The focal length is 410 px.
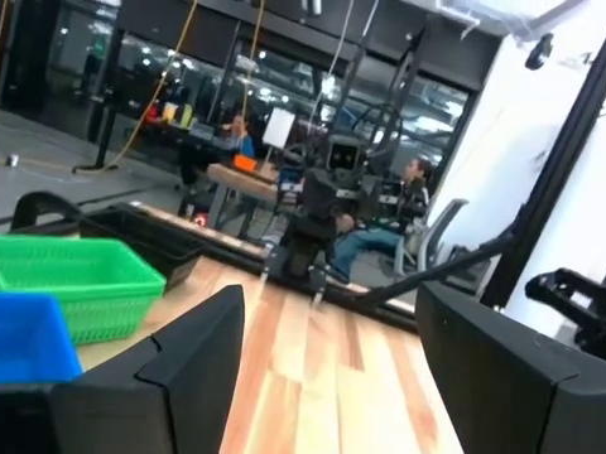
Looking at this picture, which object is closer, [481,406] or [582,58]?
[481,406]

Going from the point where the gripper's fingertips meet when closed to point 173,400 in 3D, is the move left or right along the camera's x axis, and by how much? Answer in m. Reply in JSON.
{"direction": "left", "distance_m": 0.027}

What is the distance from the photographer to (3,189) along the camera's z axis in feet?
10.219

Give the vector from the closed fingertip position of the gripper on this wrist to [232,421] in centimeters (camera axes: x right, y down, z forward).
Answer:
(-7.3, 16.3, 26.9)

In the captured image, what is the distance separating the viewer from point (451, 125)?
5138mm

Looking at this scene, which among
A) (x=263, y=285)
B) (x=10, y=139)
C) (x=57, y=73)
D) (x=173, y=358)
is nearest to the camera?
(x=173, y=358)

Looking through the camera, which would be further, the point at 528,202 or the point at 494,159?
the point at 494,159

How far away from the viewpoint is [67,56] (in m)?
4.760

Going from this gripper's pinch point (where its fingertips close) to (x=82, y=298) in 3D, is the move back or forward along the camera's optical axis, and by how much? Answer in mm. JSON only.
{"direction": "forward", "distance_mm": 256}

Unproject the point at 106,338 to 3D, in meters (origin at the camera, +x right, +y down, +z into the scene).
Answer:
(-0.204, 0.116, 0.417)

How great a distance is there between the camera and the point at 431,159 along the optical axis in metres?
5.172

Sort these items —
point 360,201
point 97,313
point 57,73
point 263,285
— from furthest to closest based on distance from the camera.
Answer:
point 57,73 > point 263,285 > point 360,201 > point 97,313

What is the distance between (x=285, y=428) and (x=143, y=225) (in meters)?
0.407

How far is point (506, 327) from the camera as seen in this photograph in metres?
0.078

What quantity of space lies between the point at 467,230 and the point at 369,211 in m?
4.758

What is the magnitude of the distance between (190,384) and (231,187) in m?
2.268

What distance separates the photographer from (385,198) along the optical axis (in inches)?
24.61

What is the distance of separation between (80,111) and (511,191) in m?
5.222

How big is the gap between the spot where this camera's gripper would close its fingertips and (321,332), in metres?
0.558

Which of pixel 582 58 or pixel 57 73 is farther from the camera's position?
pixel 57 73

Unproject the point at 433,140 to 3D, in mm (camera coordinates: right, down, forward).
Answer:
(1626, -1077, 5148)

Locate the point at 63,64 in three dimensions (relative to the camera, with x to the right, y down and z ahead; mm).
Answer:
(-2849, -1931, 4768)

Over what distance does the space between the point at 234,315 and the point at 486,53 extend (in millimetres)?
5867

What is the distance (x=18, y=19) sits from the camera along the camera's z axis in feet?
15.270

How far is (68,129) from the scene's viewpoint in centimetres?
487.1

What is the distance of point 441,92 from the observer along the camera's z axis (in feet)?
16.901

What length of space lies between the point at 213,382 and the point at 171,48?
5.253 metres
